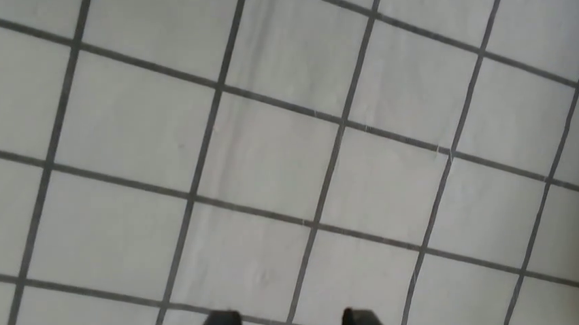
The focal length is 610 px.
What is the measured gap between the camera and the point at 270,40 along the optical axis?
0.216 m

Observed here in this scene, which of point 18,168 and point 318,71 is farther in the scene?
point 318,71

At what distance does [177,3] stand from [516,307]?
0.184 m

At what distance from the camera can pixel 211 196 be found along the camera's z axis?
0.705 ft

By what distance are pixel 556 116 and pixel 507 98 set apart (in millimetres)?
25

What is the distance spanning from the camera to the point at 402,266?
243 mm

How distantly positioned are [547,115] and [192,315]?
0.162m

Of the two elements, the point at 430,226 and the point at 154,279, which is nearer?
the point at 154,279

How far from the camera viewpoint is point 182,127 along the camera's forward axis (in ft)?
0.686

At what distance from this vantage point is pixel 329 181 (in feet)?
0.749

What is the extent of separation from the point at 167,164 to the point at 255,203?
35mm

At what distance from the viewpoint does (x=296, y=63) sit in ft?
0.720

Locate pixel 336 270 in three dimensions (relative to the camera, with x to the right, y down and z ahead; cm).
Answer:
(1.8, 4.1, 23.4)

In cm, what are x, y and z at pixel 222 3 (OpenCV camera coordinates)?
(-2.3, -5.3, 20.9)

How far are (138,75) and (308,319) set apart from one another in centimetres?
11.0

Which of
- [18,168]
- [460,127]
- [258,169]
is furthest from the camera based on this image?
[460,127]

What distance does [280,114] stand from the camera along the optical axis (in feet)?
0.721

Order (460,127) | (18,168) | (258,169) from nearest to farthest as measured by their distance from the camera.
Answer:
(18,168), (258,169), (460,127)

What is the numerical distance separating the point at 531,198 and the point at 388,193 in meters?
0.066

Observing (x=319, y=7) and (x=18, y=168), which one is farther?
(x=319, y=7)

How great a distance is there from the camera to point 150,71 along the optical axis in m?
0.204

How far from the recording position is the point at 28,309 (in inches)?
7.83

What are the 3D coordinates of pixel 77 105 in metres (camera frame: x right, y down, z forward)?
(-0.068, -0.018, 0.197)
